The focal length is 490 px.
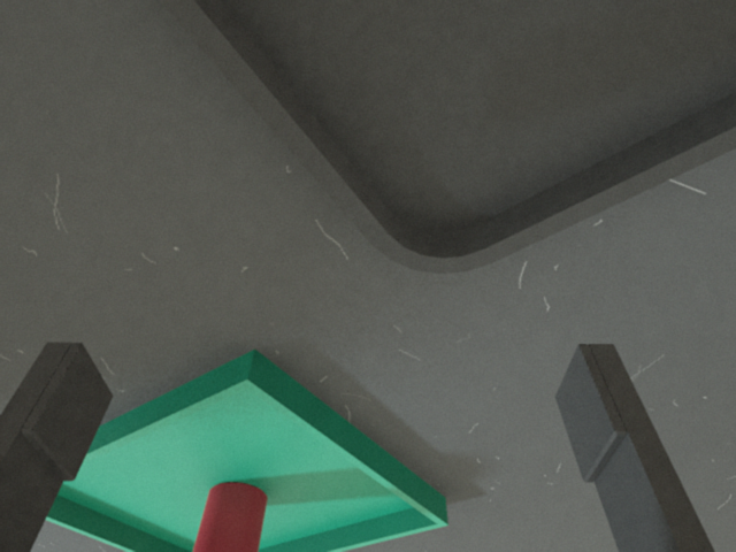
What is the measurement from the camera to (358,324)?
20.3cm

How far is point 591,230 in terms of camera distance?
0.169 meters

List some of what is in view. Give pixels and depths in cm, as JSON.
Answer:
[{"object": "tray", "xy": [247, 449], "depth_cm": 26.6}]

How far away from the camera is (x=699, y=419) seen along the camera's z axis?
242 millimetres

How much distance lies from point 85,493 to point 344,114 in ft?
0.990

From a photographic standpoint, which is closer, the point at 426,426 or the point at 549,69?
the point at 549,69

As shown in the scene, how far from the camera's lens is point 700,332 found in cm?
20.1

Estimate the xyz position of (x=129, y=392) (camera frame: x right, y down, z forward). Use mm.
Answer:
(-117, 57, 239)

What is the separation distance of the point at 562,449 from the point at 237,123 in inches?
9.14

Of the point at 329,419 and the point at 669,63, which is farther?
the point at 329,419

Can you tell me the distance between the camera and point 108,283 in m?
0.191

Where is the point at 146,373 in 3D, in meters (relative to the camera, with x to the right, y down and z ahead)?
(-0.104, 0.045, 0.229)

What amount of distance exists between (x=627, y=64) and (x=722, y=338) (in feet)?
0.444

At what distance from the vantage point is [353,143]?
0.480 ft

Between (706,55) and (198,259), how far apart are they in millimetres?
169

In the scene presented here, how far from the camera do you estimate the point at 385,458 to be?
0.873 feet

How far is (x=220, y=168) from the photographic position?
15.7 cm

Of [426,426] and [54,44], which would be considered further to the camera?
[426,426]
